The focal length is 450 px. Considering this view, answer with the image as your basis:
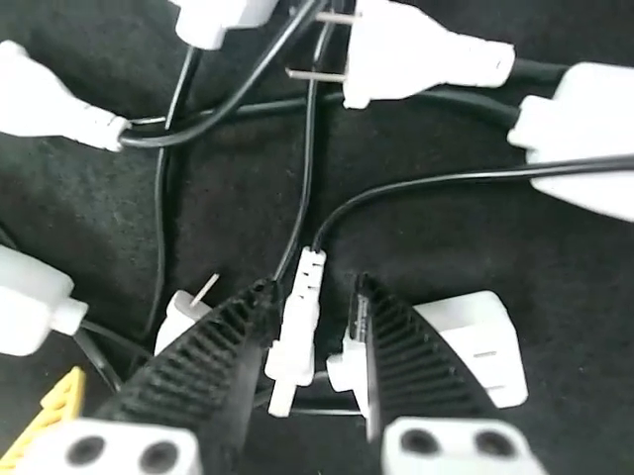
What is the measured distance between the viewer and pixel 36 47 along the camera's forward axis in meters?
0.125

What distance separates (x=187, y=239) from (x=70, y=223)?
0.128ft

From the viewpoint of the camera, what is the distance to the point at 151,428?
0.078m

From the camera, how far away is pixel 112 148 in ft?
0.390

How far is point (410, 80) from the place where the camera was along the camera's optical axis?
0.104 meters

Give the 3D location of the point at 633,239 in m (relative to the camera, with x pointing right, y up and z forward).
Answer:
(0.089, -0.002, 0.125)

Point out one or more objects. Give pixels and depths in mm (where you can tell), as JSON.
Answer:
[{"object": "plugs", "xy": [421, 55], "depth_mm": 100}, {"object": "black cables", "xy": [308, 149]}]

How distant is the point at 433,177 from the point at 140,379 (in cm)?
8.7

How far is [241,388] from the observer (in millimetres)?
99

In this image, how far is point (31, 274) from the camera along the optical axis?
140 mm

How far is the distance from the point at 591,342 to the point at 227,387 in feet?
0.374

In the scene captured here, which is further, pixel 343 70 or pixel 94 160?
pixel 94 160

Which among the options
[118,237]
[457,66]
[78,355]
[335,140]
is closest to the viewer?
[457,66]

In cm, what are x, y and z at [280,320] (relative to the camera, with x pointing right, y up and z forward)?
(-0.9, -2.5, 12.7)

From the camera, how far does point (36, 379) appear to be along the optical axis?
6.98 inches

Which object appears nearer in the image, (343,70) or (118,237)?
(343,70)

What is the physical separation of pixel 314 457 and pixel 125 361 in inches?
3.18

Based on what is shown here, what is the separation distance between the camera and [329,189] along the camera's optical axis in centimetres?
13.0
